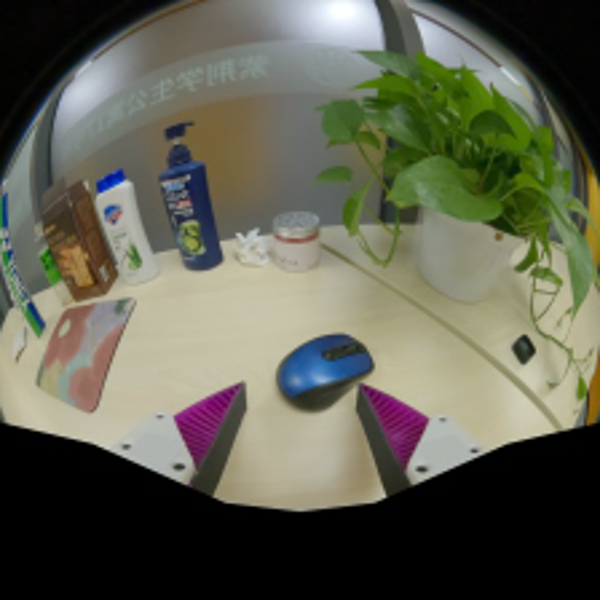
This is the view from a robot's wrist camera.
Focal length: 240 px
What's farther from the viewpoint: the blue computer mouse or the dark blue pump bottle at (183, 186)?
The dark blue pump bottle

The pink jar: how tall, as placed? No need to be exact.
7 cm

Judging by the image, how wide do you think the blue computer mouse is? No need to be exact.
5 cm

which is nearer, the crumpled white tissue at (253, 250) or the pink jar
The pink jar

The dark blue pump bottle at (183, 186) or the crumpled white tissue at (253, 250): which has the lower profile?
The crumpled white tissue

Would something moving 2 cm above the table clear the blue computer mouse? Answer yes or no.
No

